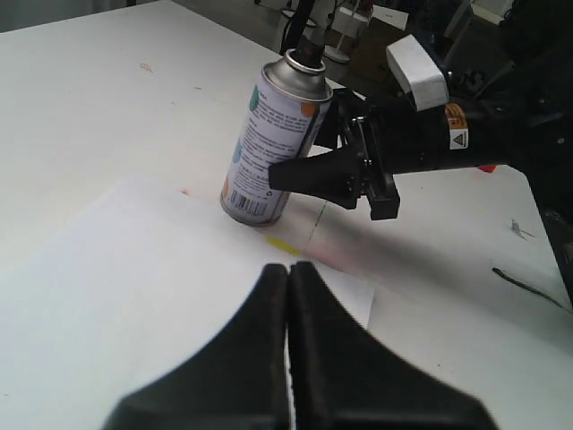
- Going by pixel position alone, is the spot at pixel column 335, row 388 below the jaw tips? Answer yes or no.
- yes
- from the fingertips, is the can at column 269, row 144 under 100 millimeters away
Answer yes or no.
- no
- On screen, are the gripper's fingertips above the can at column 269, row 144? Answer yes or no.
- no
